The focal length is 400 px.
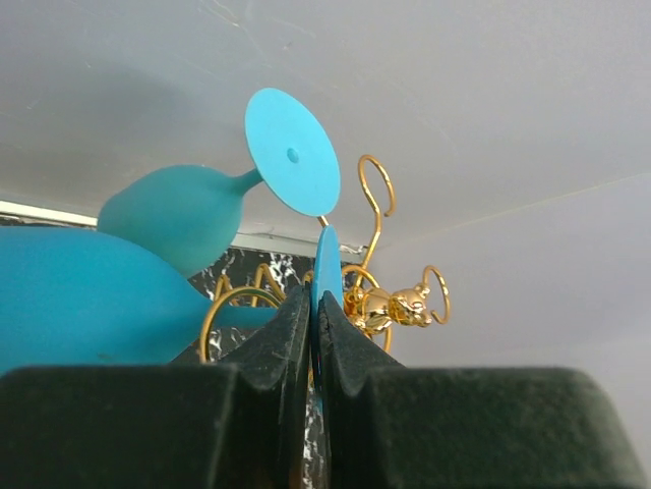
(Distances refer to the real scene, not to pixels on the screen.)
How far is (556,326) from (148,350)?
655 mm

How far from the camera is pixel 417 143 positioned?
1.487 feet

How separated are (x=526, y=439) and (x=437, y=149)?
1.579 ft

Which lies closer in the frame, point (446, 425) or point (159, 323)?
point (446, 425)

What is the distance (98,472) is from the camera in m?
0.029

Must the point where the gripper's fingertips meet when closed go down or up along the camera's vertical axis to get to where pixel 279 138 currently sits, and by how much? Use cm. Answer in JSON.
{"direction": "up", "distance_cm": 7.8}

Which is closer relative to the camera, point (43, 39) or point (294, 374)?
point (294, 374)

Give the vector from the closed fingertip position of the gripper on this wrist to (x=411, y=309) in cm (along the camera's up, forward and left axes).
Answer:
(-1.7, 8.3, -5.6)

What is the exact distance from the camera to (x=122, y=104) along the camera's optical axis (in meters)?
0.301

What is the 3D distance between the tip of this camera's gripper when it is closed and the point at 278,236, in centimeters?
51.4

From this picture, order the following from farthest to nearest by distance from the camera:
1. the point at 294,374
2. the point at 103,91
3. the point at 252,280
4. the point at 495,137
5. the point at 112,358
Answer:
the point at 252,280
the point at 495,137
the point at 103,91
the point at 112,358
the point at 294,374

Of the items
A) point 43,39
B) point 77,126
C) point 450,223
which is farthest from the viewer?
point 450,223

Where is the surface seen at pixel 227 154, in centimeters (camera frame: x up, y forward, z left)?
(9.2, 39.5, 9.0)

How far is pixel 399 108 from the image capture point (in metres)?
0.381

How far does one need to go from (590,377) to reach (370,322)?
0.535 m

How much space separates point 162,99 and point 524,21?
11.09 inches

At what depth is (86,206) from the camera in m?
0.420

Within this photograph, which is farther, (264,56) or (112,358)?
(264,56)

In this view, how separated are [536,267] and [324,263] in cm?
64.3

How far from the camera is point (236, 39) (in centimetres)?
26.7

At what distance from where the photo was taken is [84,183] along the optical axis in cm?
38.7

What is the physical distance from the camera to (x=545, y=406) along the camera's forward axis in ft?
0.104

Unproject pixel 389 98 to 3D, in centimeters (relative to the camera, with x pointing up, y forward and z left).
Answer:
(13.6, 36.4, -6.5)

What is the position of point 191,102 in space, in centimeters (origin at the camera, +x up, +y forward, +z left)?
(11.5, 31.5, 10.0)

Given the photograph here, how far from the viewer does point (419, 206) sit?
0.658 meters

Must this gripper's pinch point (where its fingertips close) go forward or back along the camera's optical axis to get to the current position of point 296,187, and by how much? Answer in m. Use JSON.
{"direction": "forward", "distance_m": 0.065}

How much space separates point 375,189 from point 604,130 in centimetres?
28.6
